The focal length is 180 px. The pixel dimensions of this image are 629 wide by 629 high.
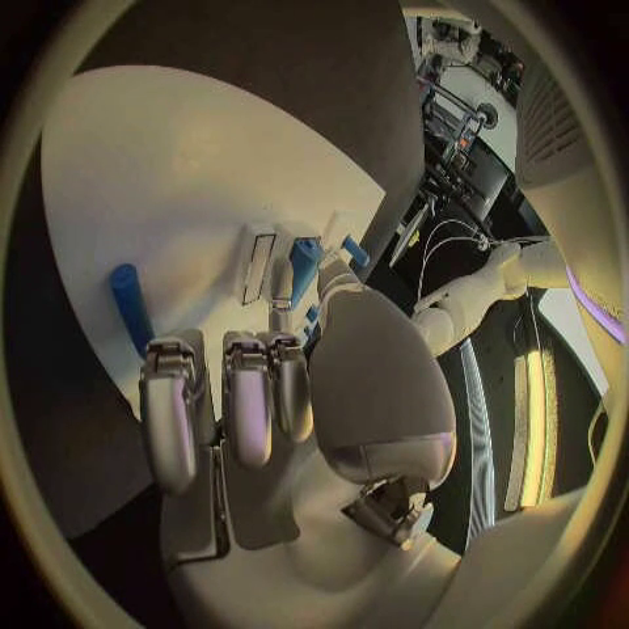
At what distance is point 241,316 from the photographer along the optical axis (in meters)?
0.177

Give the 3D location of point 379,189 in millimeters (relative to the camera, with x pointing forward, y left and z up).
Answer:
(258, -116, 167)

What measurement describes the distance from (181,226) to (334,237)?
19.2cm

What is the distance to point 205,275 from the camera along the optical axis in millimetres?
111

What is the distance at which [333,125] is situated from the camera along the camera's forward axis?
112mm

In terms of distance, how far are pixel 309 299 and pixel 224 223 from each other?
7.95 inches

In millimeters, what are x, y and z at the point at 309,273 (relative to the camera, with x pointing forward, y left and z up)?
(149, 1, 27)

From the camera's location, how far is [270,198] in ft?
0.386

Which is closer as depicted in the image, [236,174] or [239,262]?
[236,174]

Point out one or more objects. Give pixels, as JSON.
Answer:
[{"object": "cylinder", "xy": [130, 303]}]

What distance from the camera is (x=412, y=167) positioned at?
0.328 metres

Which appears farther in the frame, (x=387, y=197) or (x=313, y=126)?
(x=387, y=197)

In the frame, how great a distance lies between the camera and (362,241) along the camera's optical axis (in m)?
0.355

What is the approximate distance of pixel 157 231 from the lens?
0.068 metres

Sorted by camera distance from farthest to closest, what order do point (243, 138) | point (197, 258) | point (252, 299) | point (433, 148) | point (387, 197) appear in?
point (433, 148)
point (387, 197)
point (252, 299)
point (197, 258)
point (243, 138)

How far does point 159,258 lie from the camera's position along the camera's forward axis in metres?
0.076

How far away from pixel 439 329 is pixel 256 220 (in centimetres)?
36.6

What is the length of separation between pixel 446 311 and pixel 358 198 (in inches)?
11.01
